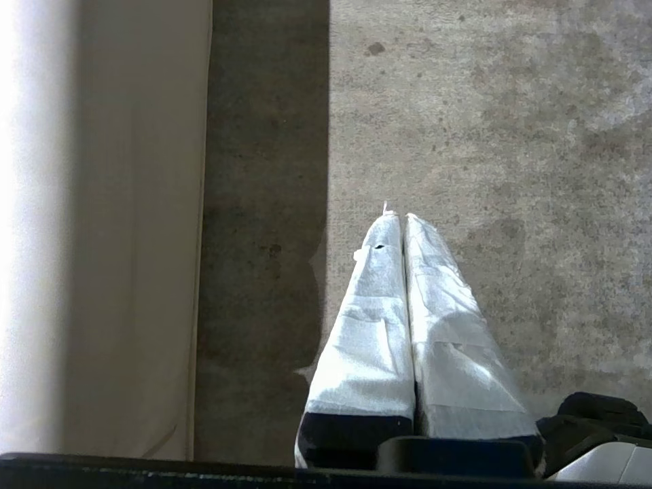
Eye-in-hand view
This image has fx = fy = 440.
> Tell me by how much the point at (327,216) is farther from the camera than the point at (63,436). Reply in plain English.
How much farther the point at (327,216) is than the point at (63,436) from the camera: 41.6 centimetres.
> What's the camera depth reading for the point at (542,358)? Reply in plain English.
From where the picture was taken, the point at (542,358) is about 60.3 centimetres away.
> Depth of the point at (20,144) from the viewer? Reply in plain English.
From the lens, the point at (20,144) is about 21.1 centimetres away.
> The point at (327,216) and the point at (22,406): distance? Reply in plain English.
Taking depth into account, the point at (327,216) and the point at (22,406) are 46.4 centimetres apart.
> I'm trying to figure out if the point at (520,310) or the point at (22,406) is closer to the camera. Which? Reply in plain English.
Between the point at (22,406) and the point at (520,310), the nearer to the camera turns out to be the point at (22,406).
